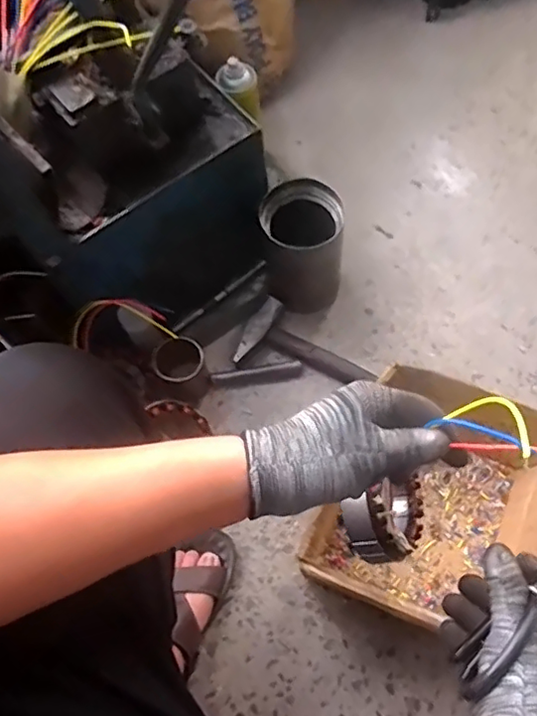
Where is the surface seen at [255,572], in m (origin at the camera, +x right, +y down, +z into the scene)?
(-0.017, 0.303, 0.798)

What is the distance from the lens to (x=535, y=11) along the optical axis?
1.268m

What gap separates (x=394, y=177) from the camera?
1.089 metres

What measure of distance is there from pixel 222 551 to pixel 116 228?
0.439m

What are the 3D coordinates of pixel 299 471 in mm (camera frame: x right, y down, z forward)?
(20, 72, 362)

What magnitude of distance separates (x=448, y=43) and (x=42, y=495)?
3.889ft

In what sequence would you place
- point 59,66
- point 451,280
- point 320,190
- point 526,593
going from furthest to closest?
point 451,280
point 320,190
point 59,66
point 526,593

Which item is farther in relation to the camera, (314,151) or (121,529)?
(314,151)

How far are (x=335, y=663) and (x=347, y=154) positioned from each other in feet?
2.820

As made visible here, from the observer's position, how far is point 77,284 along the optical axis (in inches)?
31.91

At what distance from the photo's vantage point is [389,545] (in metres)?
0.485

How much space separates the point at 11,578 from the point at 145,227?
554 mm

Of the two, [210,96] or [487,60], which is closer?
[210,96]

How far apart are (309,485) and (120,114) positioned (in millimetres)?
533

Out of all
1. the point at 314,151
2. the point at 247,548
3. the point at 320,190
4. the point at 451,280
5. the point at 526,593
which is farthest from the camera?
the point at 314,151

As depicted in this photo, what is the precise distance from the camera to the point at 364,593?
2.140 ft

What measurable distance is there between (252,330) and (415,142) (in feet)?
1.564

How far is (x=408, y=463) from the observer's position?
1.260ft

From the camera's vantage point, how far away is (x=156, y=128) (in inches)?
28.57

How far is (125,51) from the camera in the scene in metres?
0.713

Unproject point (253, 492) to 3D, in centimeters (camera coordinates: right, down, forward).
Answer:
(-0.9, 8.5, 36.4)

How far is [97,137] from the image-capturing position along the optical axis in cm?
72.8

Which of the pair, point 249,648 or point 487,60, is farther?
point 487,60
